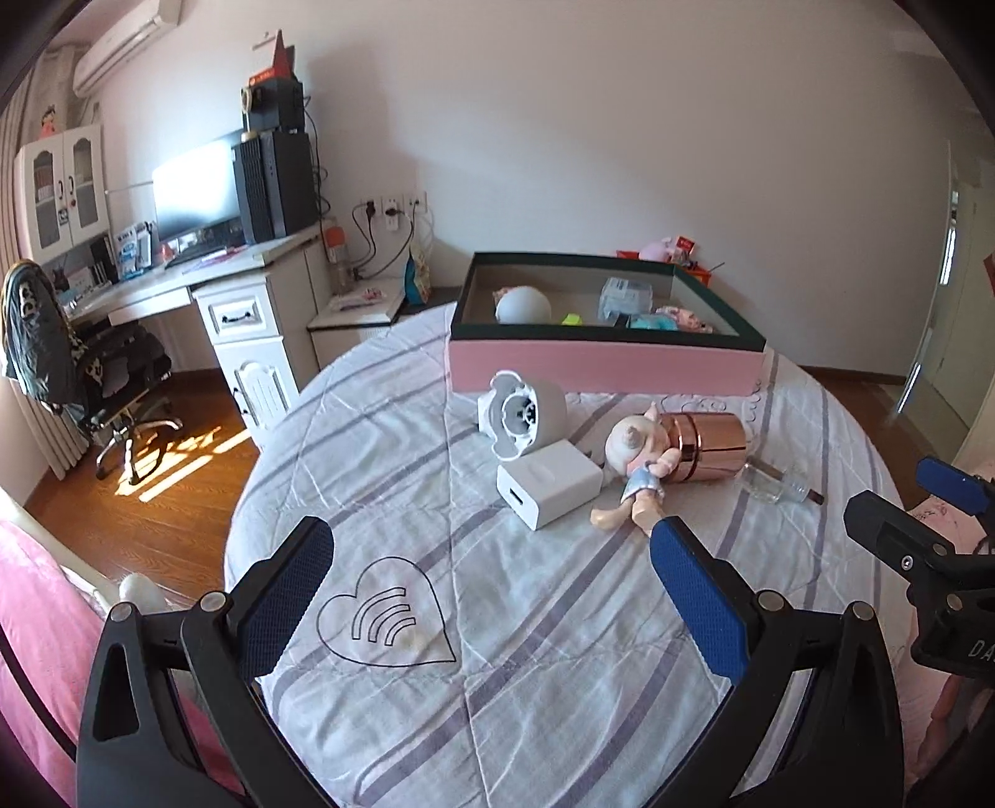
### Which side of the rose-gold cylinder near (709, 441) is the white charger near (558, 478) on, left or right?
left

### Would a left-to-right scan of this photo reach the rose-gold cylinder near (709, 441) before the white charger near (558, 478)?
no

